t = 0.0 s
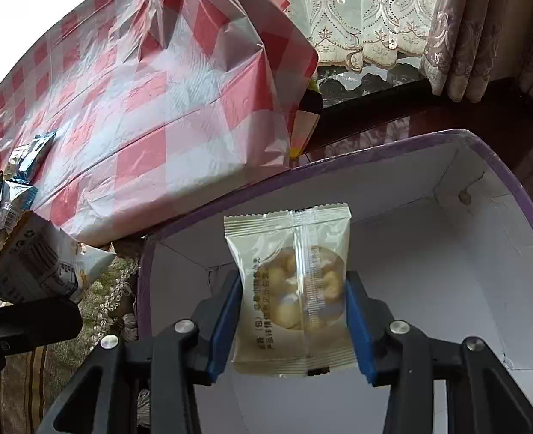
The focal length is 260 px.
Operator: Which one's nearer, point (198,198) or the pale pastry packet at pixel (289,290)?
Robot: The pale pastry packet at pixel (289,290)
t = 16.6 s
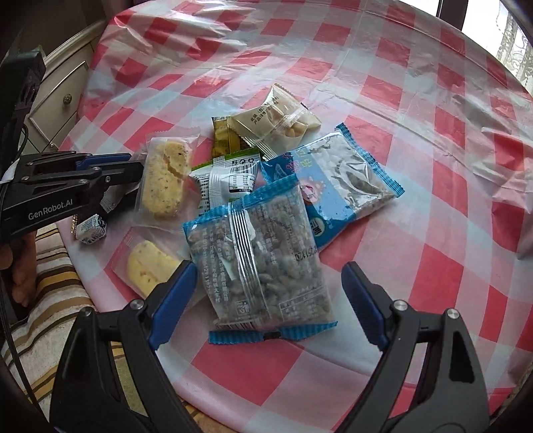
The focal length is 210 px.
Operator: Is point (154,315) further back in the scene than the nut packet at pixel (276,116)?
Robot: No
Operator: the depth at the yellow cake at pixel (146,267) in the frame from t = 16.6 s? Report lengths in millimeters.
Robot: Around 120 mm
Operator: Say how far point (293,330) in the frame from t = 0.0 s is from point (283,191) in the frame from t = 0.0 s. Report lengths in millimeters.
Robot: Around 123 mm
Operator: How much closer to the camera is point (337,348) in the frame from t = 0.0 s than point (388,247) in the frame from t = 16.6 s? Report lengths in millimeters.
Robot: 32 mm
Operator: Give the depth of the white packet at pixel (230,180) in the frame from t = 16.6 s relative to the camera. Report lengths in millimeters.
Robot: Around 139 mm
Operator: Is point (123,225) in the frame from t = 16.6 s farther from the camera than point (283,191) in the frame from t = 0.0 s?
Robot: No
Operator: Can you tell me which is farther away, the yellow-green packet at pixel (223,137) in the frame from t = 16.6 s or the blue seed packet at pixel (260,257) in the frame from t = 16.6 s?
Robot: The yellow-green packet
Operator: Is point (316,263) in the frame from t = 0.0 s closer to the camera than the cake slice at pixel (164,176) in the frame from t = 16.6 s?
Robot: Yes
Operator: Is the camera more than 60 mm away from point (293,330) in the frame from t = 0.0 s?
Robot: Yes
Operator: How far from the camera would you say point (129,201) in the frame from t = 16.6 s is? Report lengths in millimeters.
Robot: Around 162 mm
